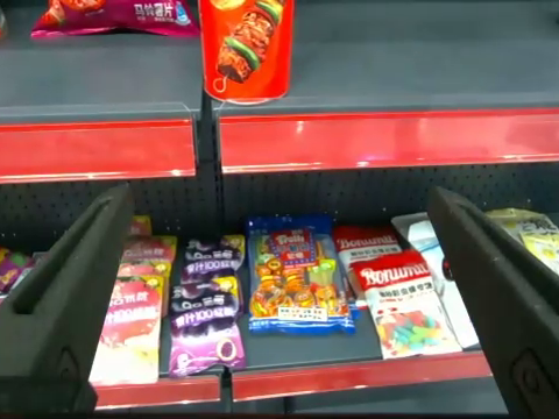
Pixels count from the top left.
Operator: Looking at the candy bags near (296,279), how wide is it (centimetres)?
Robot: 14.6
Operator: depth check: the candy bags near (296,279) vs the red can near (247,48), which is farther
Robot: candy bags
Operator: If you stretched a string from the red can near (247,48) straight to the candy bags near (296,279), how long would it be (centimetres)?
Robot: 43.7
